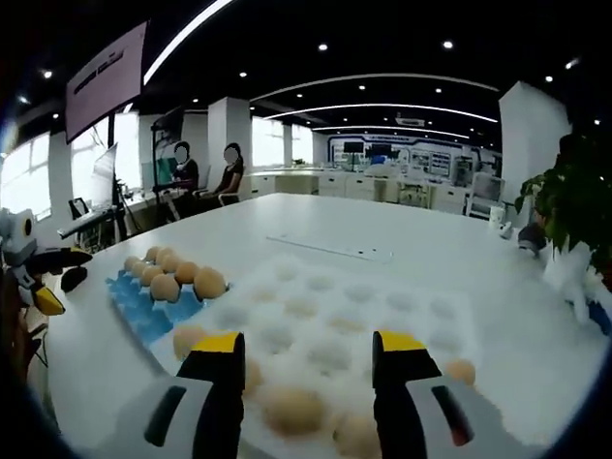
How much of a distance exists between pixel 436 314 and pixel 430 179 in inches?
115.22

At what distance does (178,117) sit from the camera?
1.344m

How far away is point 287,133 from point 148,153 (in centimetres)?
443.0

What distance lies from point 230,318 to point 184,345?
0.062 meters

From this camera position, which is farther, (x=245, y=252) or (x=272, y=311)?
(x=245, y=252)

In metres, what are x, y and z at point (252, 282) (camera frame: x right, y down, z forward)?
(-0.071, 0.069, 0.256)

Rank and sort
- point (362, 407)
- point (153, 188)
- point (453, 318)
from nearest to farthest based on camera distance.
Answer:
point (362, 407)
point (453, 318)
point (153, 188)

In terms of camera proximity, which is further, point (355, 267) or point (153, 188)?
point (153, 188)

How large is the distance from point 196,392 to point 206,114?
19.501 ft

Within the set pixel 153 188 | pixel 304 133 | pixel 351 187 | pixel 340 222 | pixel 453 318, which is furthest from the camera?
pixel 304 133

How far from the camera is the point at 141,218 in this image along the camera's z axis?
1.813m

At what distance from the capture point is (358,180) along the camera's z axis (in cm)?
257.4

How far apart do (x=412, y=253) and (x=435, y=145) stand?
692.2cm

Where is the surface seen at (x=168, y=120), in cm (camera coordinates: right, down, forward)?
(-125.2, -101.6, 136.6)

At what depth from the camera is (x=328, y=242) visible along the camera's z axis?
0.471 metres

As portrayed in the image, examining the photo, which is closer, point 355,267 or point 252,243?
point 355,267

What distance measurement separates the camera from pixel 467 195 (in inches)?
76.62

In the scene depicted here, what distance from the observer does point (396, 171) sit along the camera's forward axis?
2699 mm

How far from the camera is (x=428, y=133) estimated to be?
207.24 inches

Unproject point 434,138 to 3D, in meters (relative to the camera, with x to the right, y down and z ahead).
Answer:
(4.156, -3.012, 5.244)

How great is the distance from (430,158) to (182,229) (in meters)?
6.895

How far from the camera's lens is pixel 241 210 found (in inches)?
31.97

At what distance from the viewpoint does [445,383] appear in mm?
43
